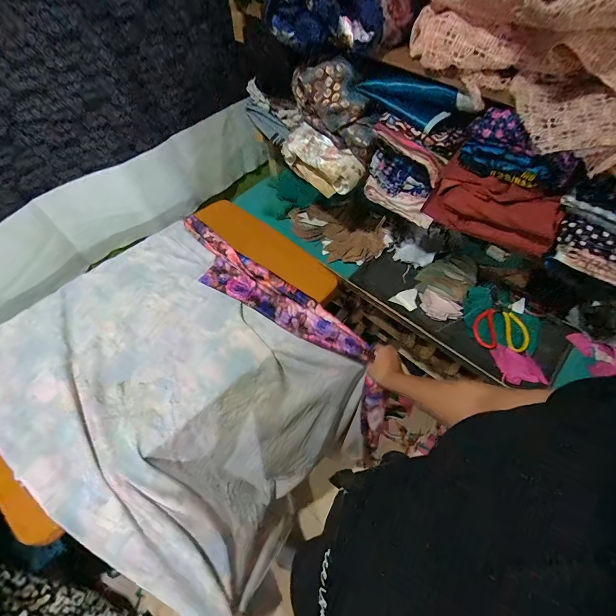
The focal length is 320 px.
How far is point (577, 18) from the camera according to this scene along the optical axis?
372 mm

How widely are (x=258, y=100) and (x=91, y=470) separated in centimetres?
93.6

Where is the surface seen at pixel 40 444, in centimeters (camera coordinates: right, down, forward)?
(-47.1, 24.1, 56.6)

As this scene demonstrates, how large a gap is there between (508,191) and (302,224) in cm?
58.1

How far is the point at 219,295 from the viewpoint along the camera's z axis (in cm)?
75.1

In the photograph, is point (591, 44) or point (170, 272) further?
point (170, 272)

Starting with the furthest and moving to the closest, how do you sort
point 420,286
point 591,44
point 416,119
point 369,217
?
point 369,217 > point 420,286 > point 416,119 > point 591,44

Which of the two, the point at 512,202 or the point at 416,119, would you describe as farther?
the point at 416,119

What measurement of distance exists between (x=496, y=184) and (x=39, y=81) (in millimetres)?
899

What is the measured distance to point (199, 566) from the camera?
52.6cm

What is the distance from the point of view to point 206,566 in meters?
0.534

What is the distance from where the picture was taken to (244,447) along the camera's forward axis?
0.727 metres

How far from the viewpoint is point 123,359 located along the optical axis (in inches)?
26.50

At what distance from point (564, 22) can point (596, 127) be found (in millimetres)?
137

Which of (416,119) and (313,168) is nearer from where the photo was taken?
(416,119)

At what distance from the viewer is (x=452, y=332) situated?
2.614 feet

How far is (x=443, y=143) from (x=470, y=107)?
0.075 metres

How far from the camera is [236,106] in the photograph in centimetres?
97.9

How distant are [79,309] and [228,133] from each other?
698 mm

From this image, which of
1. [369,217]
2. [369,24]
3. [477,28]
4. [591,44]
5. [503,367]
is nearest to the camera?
[591,44]

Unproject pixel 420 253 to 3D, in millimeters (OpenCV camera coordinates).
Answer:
(318, -155, 908)

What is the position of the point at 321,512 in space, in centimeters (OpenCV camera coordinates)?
(4.6, 71.9, 112.6)

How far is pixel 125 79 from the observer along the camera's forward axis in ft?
2.392
